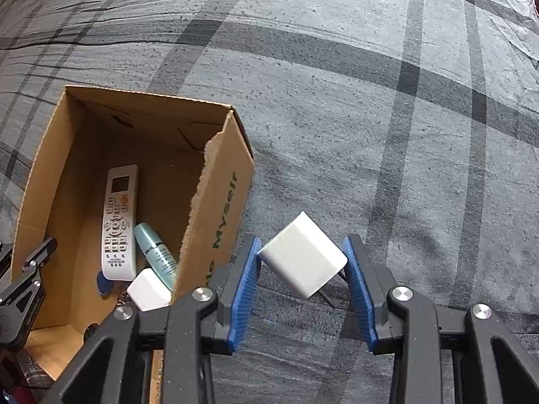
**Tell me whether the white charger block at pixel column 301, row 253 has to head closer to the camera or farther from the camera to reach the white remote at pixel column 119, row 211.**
farther

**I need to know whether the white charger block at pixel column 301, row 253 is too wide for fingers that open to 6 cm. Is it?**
nope

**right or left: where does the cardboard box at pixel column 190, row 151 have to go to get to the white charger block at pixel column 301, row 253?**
right

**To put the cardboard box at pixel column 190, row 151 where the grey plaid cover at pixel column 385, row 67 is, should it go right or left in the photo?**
right

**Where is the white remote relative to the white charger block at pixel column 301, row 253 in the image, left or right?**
left

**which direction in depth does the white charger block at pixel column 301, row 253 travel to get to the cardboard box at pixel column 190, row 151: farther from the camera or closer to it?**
farther

